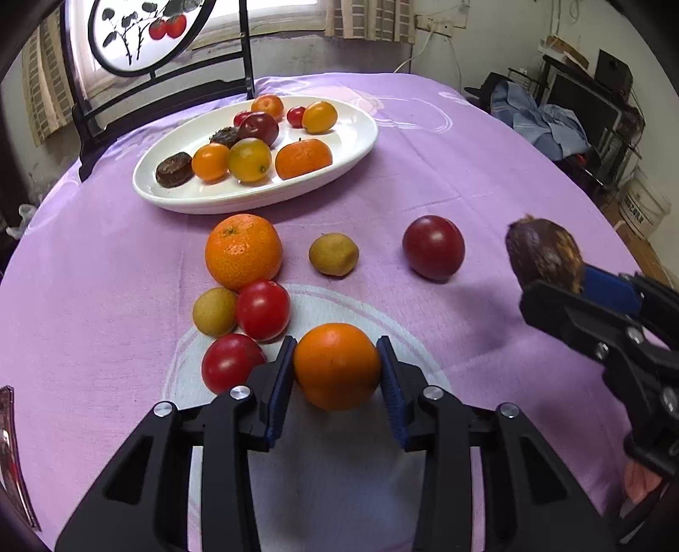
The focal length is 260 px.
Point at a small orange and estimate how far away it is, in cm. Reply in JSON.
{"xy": [338, 365], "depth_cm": 9.6}
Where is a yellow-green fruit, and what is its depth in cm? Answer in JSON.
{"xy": [334, 255], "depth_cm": 14.5}
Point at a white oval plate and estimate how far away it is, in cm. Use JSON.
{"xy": [357, 128], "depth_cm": 25.2}
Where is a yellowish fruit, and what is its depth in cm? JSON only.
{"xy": [214, 311], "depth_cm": 12.3}
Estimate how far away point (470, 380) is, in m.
0.121
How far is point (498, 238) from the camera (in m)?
0.183
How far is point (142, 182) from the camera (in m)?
0.185
